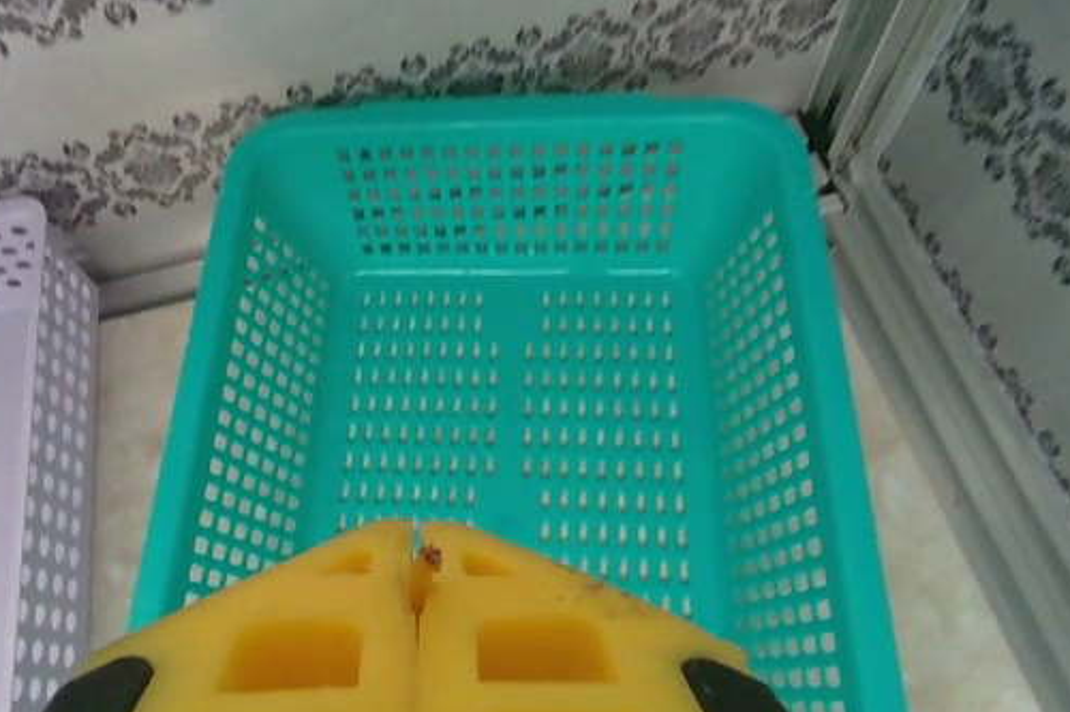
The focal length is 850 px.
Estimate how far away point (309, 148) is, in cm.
41.0
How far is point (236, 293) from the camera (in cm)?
37.7
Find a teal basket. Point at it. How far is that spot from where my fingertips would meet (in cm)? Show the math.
Where the fingertips would meet: at (421, 566), depth ≈ 9.3 cm
Teal basket: at (531, 319), depth ≈ 45.1 cm
Ahead = object depth − fingertip depth = 45.1 − 9.3 = 35.8 cm
Right of the fingertips ≈ 6.1 cm
Down from the fingertips ≈ 0.3 cm
Distance = √(ahead² + right² + down²) = √(35.8² + 6.1² + 0.3²) = 36.3 cm
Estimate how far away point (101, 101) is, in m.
0.407
